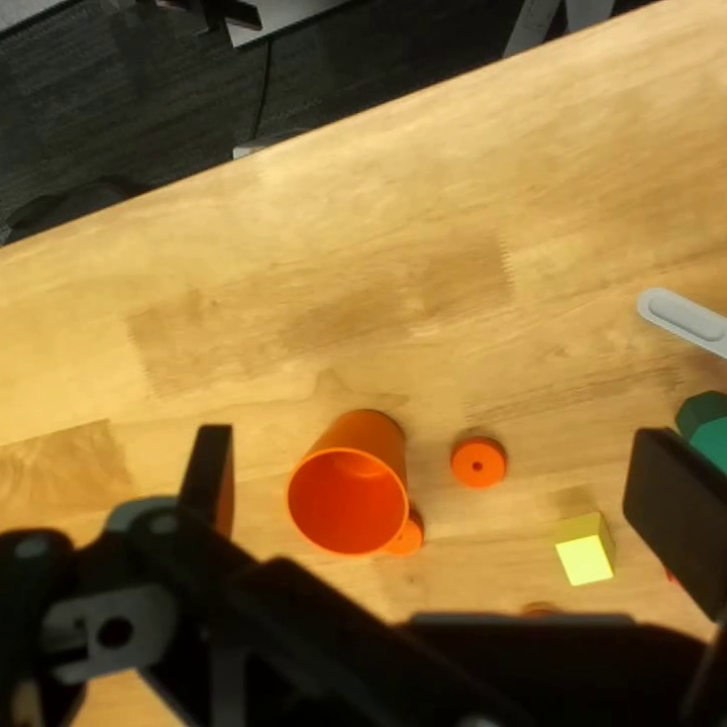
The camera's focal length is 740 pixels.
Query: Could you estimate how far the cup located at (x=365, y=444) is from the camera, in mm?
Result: The camera is 452 mm from the cup located at (x=365, y=444).
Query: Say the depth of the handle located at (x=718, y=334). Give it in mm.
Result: Its depth is about 395 mm.
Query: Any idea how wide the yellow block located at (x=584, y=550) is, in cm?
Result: It's about 3.6 cm across.
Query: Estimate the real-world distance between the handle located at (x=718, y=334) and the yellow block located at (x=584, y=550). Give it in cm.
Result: I'd say 17.0 cm.
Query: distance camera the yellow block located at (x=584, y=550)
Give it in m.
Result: 0.487 m from the camera.
